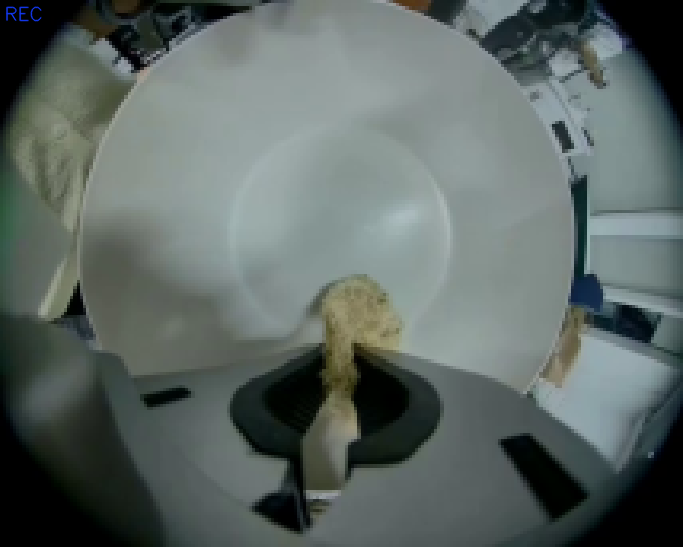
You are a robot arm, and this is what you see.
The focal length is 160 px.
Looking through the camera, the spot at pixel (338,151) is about 13.5 cm away.
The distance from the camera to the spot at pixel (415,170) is 14.9 cm.
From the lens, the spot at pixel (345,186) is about 13.9 cm away.
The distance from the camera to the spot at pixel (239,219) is 11.6 cm.
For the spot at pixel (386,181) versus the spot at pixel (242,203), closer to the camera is the spot at pixel (242,203).
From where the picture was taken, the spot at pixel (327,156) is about 13.3 cm away.
